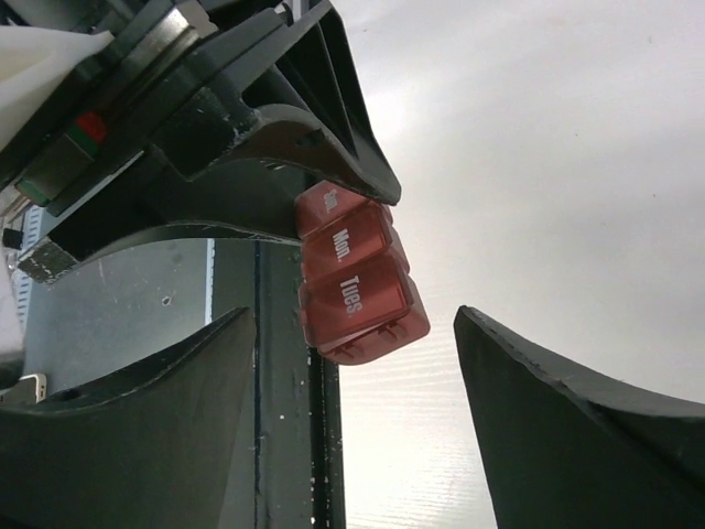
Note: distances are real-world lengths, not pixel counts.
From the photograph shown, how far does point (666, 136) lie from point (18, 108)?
386 mm

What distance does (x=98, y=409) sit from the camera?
63 mm

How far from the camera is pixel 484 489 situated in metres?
0.319

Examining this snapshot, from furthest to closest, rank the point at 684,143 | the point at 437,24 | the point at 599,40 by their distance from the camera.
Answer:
the point at 437,24, the point at 599,40, the point at 684,143

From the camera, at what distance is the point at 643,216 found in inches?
12.35

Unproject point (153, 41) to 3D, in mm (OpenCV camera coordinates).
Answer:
(-38, -42, 78)

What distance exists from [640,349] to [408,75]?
31.8cm

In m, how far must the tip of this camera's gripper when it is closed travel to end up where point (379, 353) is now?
0.024

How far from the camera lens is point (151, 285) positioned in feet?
1.683

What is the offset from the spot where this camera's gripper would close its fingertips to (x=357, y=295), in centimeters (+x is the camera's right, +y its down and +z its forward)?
(0.1, -0.6, 1.7)

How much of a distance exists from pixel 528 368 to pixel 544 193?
0.963 feet

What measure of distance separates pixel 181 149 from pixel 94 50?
0.076 ft

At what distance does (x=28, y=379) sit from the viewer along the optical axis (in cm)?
55.8

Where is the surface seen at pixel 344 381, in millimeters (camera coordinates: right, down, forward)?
(-12, 103, 387)

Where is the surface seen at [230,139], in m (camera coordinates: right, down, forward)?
(-0.024, -0.025, 0.083)

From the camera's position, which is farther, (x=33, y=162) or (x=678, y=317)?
(x=678, y=317)

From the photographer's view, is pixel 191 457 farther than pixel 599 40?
No

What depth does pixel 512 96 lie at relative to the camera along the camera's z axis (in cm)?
37.7

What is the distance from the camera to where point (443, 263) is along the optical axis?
371 millimetres

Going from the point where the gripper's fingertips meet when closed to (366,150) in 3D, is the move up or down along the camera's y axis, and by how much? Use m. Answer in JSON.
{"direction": "up", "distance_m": 0.063}

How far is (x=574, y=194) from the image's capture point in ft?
1.107

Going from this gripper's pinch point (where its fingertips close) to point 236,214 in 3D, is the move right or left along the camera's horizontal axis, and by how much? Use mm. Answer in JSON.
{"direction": "left", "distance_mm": 46}

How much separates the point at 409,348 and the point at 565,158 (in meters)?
0.202

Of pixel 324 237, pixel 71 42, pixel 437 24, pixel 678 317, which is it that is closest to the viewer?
pixel 71 42

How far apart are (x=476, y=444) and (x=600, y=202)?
0.685 ft

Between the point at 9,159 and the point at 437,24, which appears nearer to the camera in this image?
the point at 9,159

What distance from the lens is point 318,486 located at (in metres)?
0.378
